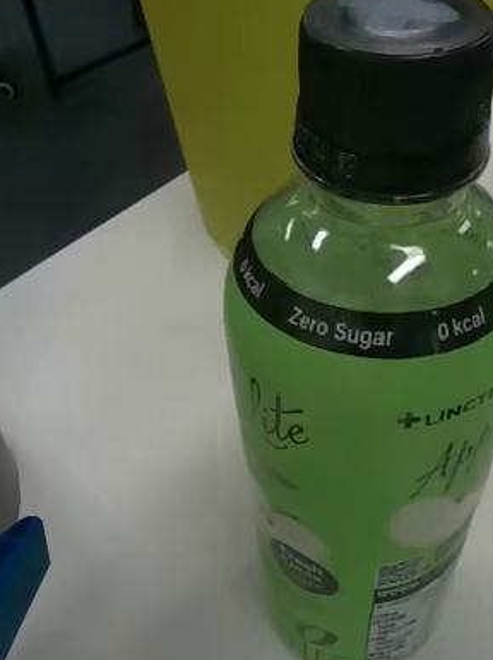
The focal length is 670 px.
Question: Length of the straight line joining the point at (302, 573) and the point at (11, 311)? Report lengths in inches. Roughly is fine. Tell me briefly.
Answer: Around 10 in, point to point.

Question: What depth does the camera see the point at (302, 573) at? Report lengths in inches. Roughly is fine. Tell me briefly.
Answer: Somewhere near 7 in.

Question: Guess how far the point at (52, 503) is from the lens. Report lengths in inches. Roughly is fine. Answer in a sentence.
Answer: Its depth is about 11 in.

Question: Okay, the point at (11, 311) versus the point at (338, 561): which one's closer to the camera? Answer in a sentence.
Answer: The closer one is the point at (338, 561).

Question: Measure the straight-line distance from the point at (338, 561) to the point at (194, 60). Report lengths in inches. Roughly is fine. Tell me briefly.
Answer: approx 9 in

